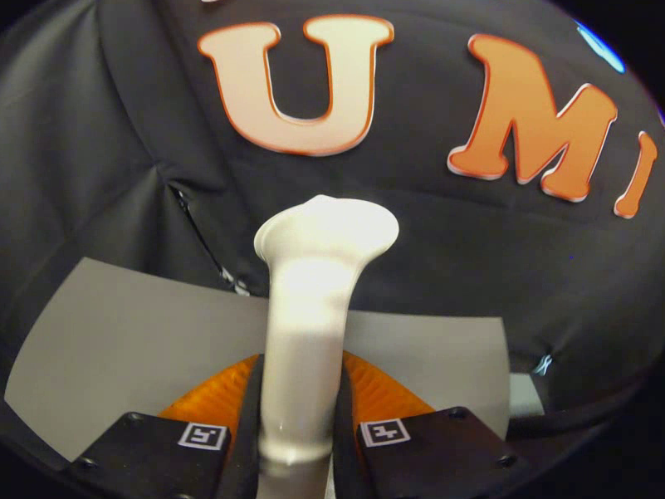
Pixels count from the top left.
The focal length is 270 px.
In this image, is the point at x=88, y=304 over 10 cm away from the camera?
Yes
Can you tell how far the point at x=222, y=183 is from the camera? Answer in cm. Digits only.
65.1
How far from the camera would you say the zip located at x=202, y=241 is? Answer in cm. Digits only.
78.8
distance from camera to the point at x=142, y=324? Answer in cm. Digits only.
20.9
Which has more distance from the camera: the point at x=200, y=335 or the point at x=193, y=286?
point at x=193, y=286
Please report the distance between the lens and the point at x=379, y=157. Answer in cm. Digits only.
49.9
Looking at this photo, what's the depth of the point at x=518, y=179? Answer in cm. Digits only.
43.7
If you measured straight from the zip located at x=202, y=241 to the point at x=88, y=304 with a ruler, what would you get? Answer in cm. Digits only.
59.7
